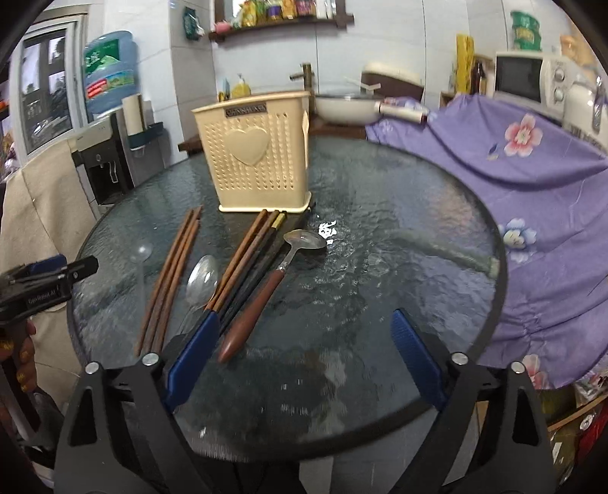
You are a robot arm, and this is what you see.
If you stretched a string from the point at (x=384, y=371) straight to the point at (x=263, y=222), how long would it be? No need to be exact.
~9 inches
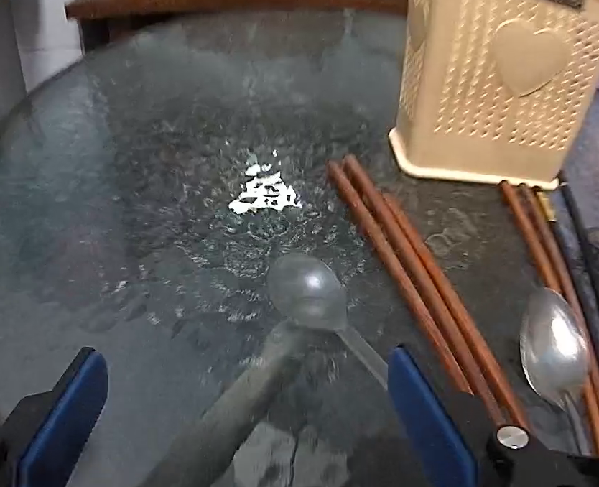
If you stretched a string from the point at (x=555, y=108) straight to the point at (x=446, y=67), how long would it be? No need to be exact.
~4 inches
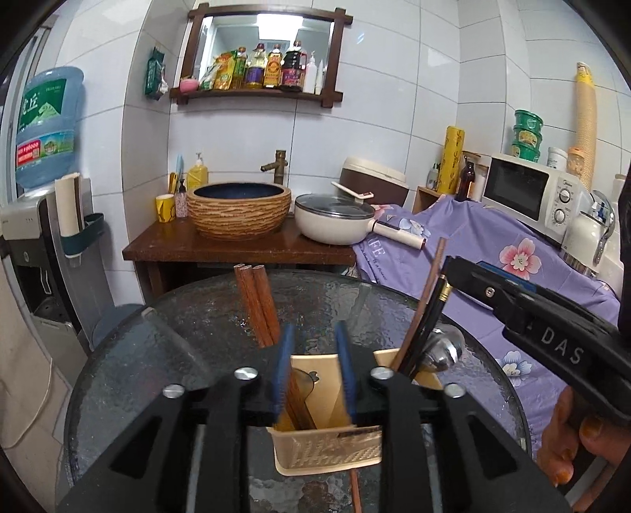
If you stretched a string from the point at (x=396, y=281) straight to the point at (x=472, y=213), how long would it be? No need to be exact.
~18 inches
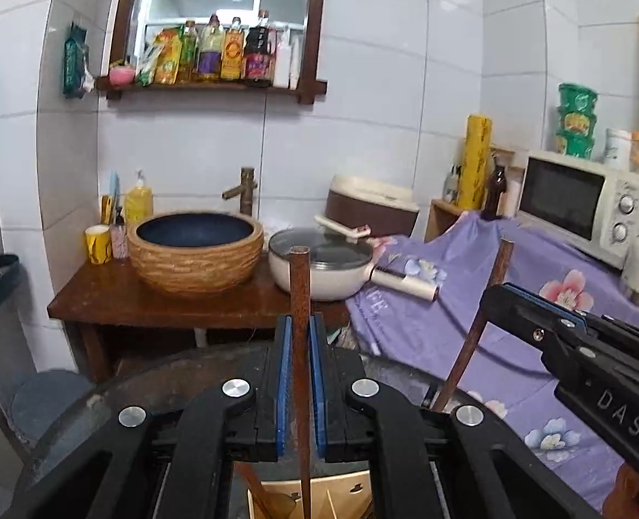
If you stretched a string from the point at (x=153, y=258) straight to the point at (x=325, y=404), how long would it be? No need to be exact.
~30 inches
